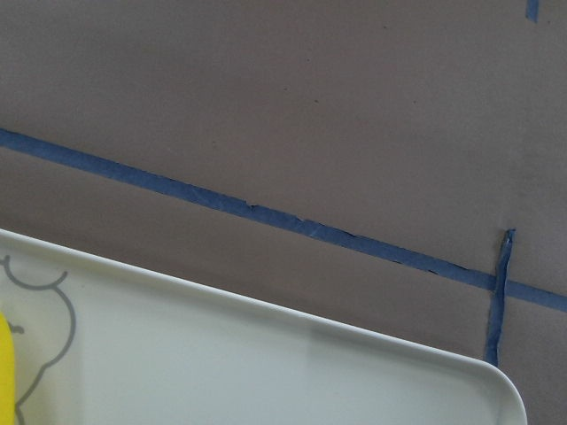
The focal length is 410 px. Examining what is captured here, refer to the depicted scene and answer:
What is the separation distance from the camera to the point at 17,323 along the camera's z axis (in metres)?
0.203

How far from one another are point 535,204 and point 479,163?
0.155 feet

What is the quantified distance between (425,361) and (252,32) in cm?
22.7

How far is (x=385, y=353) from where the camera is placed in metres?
0.234

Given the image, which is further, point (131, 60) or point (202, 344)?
point (131, 60)

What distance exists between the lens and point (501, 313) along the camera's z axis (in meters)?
0.256

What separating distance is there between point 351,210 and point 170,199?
0.107m

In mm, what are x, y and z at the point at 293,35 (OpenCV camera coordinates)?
(6, -117, 269)

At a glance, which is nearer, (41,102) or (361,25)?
(41,102)

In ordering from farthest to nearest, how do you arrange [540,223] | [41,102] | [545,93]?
[545,93], [540,223], [41,102]

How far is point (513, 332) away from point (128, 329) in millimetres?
227

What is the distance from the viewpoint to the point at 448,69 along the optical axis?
0.286 metres

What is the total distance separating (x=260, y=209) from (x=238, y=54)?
0.101 metres

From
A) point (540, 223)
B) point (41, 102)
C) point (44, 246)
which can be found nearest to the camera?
point (44, 246)

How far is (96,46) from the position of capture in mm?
243

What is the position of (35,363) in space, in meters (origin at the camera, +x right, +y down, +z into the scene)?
(-0.122, 0.073, 0.201)

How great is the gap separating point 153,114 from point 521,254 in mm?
246

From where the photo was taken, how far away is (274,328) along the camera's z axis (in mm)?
227

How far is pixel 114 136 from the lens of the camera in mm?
234

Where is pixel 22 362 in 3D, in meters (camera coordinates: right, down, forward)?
(-0.128, 0.072, 0.200)

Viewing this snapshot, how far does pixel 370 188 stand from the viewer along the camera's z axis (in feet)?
0.842

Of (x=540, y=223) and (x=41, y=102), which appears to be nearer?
(x=41, y=102)

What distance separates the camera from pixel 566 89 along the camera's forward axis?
302mm
